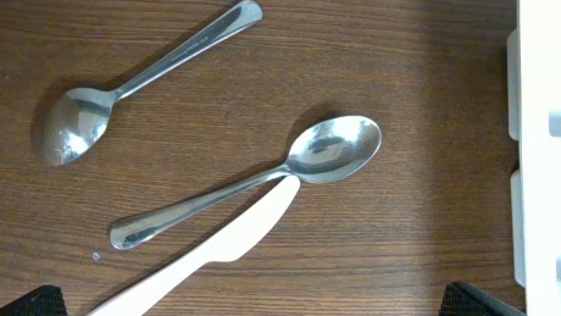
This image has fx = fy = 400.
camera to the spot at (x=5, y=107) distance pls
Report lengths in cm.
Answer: About 26.6cm.
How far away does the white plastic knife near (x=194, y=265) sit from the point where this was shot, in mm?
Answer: About 263mm.
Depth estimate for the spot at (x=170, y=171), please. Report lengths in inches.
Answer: About 10.7in.
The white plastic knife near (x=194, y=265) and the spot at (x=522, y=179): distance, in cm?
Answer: About 21.2cm.
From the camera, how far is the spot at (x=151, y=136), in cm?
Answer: About 27.4cm.
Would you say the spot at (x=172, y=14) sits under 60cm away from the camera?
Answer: Yes.
